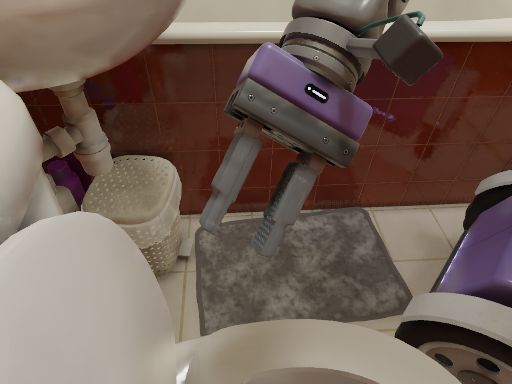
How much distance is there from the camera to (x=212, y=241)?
3.523ft

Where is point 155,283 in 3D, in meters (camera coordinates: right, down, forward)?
(-0.102, 0.093, 0.352)

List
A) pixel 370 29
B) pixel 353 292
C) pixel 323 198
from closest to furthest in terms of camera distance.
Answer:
pixel 370 29
pixel 353 292
pixel 323 198

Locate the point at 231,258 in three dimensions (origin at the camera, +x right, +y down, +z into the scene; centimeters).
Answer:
(-7.3, 19.8, 103.1)

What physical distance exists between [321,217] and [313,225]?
0.046 m

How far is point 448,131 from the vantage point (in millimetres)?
989

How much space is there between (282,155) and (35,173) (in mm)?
843

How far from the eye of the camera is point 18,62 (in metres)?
0.275

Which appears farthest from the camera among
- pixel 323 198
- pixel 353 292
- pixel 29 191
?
pixel 323 198

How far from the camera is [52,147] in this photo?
1.771 ft

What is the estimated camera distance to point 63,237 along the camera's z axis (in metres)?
0.167

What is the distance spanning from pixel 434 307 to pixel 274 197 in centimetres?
51.3

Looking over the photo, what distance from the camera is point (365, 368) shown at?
0.433 meters

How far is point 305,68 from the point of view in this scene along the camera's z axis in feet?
0.773

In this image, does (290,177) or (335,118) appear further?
(290,177)

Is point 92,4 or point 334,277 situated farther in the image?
point 334,277

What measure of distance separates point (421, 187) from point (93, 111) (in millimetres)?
1004

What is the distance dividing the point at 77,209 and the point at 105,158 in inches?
15.08

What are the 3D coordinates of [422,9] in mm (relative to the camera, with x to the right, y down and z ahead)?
(606, -665, 1263)

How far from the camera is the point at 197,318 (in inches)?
35.72

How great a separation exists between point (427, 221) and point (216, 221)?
1.102 m

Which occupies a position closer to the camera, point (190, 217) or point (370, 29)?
point (370, 29)

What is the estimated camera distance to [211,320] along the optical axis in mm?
896
